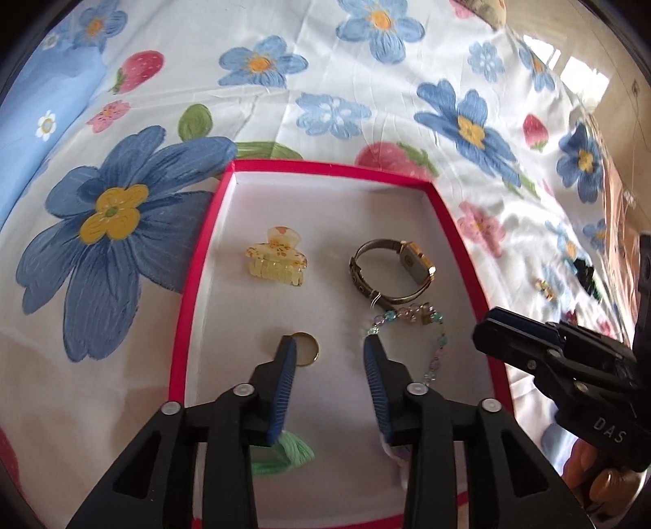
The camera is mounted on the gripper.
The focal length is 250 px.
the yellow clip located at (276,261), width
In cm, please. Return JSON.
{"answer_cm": 4.0}
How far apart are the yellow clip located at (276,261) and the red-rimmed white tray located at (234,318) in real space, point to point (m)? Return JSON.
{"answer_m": 0.049}
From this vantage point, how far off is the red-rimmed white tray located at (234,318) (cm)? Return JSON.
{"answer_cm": 16.2}
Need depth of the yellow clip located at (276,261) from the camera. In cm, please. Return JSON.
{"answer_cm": 16.6}
